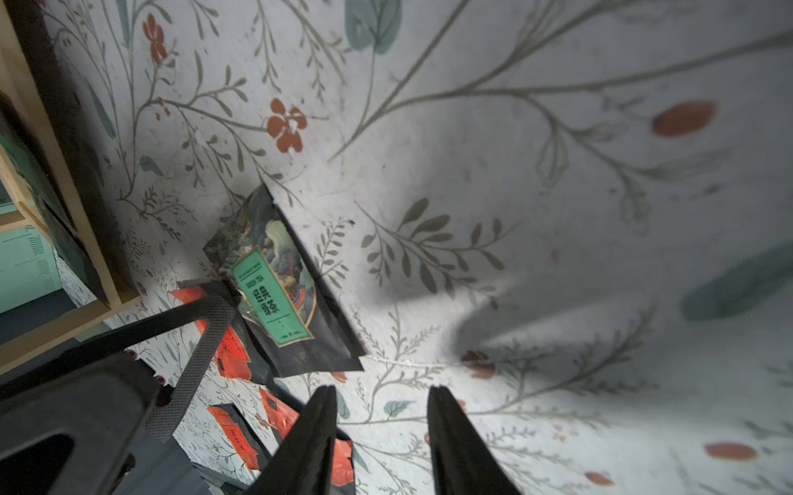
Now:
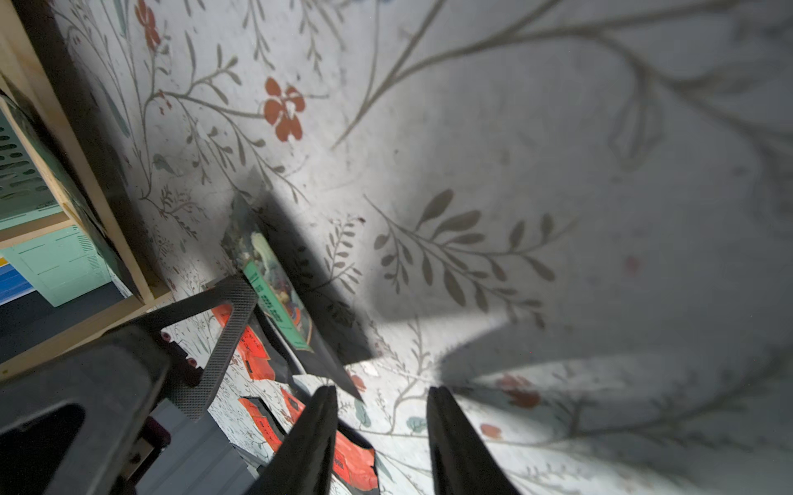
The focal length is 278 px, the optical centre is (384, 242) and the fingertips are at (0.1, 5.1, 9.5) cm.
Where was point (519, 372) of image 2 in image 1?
[479, 348]
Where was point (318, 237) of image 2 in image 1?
[310, 237]
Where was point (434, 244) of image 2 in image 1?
[412, 242]
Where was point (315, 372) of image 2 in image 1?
[297, 370]
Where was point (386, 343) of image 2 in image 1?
[368, 333]
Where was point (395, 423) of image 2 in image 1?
[373, 410]
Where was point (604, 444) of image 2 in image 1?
[543, 402]
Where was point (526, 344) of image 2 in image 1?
[484, 323]
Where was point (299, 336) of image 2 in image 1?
[296, 322]
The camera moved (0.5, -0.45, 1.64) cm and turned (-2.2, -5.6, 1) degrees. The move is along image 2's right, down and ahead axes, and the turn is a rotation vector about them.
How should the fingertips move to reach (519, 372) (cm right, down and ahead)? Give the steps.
In image 1: (479, 348)
Lens distortion: small
Without the rotation = (479, 348) rotated by (2.2, 5.6, -1) degrees = (511, 338)
Disparity in y = 338 − 372 = -34 px
Pixels from centre = 338 − 242 = 96 px
Depth = (focal length × move down − pixels from centre × move ahead) ÷ disparity = (278 × (-0.45) − 96 × 1.64) ÷ (-34) = (-125.1 − 157.44) ÷ (-34) = -282.54 ÷ (-34) = 8.3 cm
Right of the camera ≈ 4.0 cm
Down from the camera ≈ 3.6 cm
From the fingertips = (right, down, depth) − fingertips = (4.0, 3.6, 8.3) − (0.1, 5.1, 9.5) = (3.9, -1.5, -1.2) cm
Between the fingers? no
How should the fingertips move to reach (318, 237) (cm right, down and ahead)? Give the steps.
In image 1: (310, 237)
Lens distortion: small
Without the rotation = (310, 237) rotated by (2.2, 5.6, -1) degrees = (338, 228)
Disparity in x = 338 − 318 = 20 px
Pixels from centre = 338 − 384 = -46 px
Depth = (focal length × move right − pixels from centre × move ahead) ÷ disparity = (278 × 0.5 − (-46) × 1.64) ÷ 20 = (139 − (-75.44)) ÷ 20 = 214.44 ÷ 20 = 10.7 cm
Right of the camera = (x − centre x) × depth ÷ focal length = (318 − 384) × 10.7 ÷ 278 = -2.5 cm
Down from the camera = (y − centre y) × depth ÷ focal length = (237 − 242) × 10.7 ÷ 278 = -0.2 cm
From the fingertips = (right, down, depth) − fingertips = (-2.5, -0.2, 10.7) − (0.1, 5.1, 9.5) = (-2.6, -5.3, 1.2) cm
Between the fingers? no
